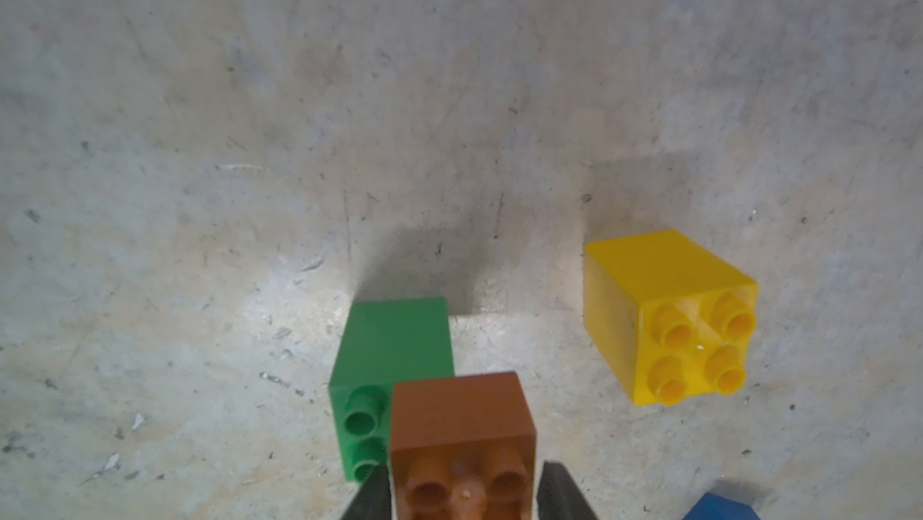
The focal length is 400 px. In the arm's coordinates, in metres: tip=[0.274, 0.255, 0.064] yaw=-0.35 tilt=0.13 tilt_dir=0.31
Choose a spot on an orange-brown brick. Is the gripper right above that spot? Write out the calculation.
Orange-brown brick: at (461, 421)
Where the gripper would land: (474, 473)
Offset right in the image ~ -0.004 m
Offset up in the image ~ 0.017 m
Image right, in the arm's axes = (cos(yaw), sin(yaw)) = (cos(-0.35), sin(-0.35)) = (0.939, -0.343)
Image up, in the arm's axes = (-sin(yaw), cos(yaw)) = (0.343, 0.939)
Move = offset right * image right + offset up * image up = -0.004 * (0.939, -0.343) + 0.017 * (0.343, 0.939) = (0.002, 0.017) m
Target = tip + move = (0.274, 0.255) + (0.002, 0.017) = (0.276, 0.272) m
Length of the move = sqrt(0.002**2 + 0.017**2) = 0.017 m
Lined up (within 0.02 m)? 0.017 < 0.02, so yes
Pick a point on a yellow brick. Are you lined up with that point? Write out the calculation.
Yellow brick: at (649, 299)
Where the gripper would land: (474, 473)
Offset right in the image ~ 0.046 m
Offset up in the image ~ 0.033 m
Image right, in the arm's axes = (cos(yaw), sin(yaw)) = (cos(-0.35), sin(-0.35)) = (0.939, -0.343)
Image up, in the arm's axes = (-sin(yaw), cos(yaw)) = (0.343, 0.939)
Move = offset right * image right + offset up * image up = 0.046 * (0.939, -0.343) + 0.033 * (0.343, 0.939) = (0.055, 0.015) m
Target = tip + move = (0.274, 0.255) + (0.055, 0.015) = (0.329, 0.270) m
Length of the move = sqrt(0.055**2 + 0.015**2) = 0.057 m
Lined up (within 0.02 m)? 0.057 >= 0.02, so no
